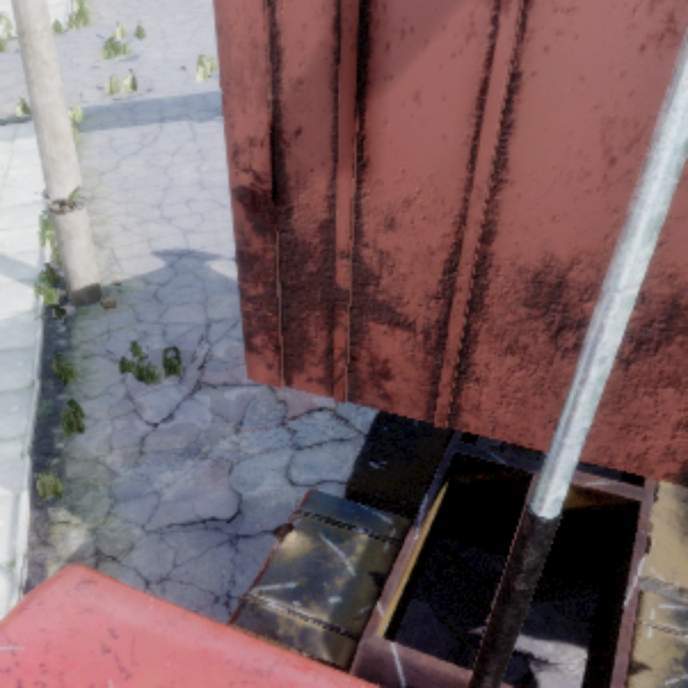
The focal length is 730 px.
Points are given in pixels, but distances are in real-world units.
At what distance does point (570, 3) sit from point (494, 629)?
2.16 m

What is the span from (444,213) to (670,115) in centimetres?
91

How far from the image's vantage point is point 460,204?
2970 millimetres

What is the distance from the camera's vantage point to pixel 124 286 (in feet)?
36.7

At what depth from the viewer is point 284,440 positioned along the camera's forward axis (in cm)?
835

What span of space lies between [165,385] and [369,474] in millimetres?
3947

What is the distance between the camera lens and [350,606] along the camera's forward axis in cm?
468

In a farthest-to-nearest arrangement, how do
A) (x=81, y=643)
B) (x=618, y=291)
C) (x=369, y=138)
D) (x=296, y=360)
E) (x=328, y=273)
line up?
(x=296, y=360) → (x=328, y=273) → (x=369, y=138) → (x=618, y=291) → (x=81, y=643)

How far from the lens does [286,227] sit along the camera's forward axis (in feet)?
10.7

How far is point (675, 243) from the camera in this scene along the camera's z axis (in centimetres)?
281

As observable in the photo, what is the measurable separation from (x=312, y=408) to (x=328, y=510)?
3.34 meters

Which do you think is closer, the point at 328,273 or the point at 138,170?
the point at 328,273

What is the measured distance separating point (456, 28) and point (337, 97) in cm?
45

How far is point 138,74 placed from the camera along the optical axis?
20589 millimetres

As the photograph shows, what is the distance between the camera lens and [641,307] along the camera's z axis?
2.97m

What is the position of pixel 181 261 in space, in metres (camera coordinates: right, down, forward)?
(-2.65, -1.27, 11.87)

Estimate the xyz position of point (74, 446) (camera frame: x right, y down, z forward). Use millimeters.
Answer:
(-3141, 1180, 8052)

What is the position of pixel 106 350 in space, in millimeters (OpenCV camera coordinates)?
(-3225, 92, 9623)

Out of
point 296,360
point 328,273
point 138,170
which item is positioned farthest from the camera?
point 138,170

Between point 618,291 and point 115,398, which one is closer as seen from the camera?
point 618,291

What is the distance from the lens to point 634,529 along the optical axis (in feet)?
17.4

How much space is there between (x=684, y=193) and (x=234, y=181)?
161cm

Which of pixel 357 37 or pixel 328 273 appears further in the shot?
pixel 328 273
